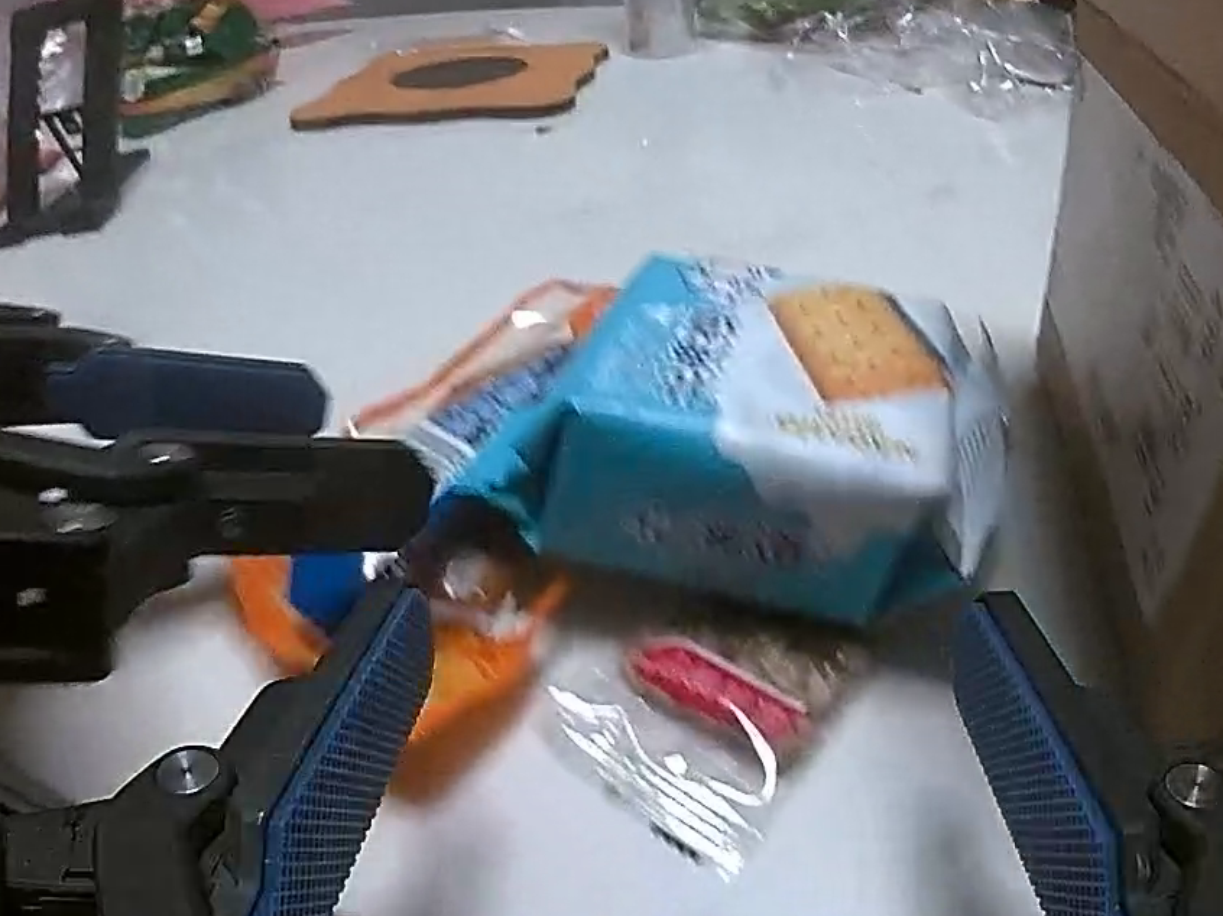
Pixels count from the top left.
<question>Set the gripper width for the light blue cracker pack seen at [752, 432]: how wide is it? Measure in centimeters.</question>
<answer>8.3 cm</answer>
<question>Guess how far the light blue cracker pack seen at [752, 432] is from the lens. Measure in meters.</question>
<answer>0.150 m</answer>
